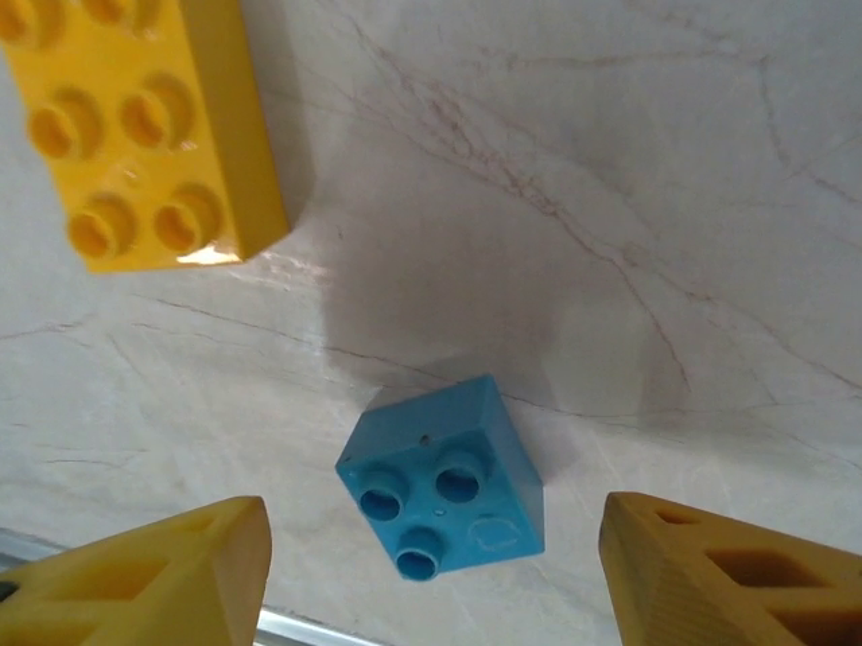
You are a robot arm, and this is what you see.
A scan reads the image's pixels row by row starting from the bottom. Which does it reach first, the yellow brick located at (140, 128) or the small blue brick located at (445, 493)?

the small blue brick

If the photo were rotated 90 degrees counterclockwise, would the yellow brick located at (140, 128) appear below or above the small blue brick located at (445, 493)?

below

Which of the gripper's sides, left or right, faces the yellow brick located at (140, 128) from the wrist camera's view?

left

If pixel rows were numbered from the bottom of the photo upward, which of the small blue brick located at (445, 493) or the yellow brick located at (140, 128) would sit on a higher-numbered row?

the yellow brick

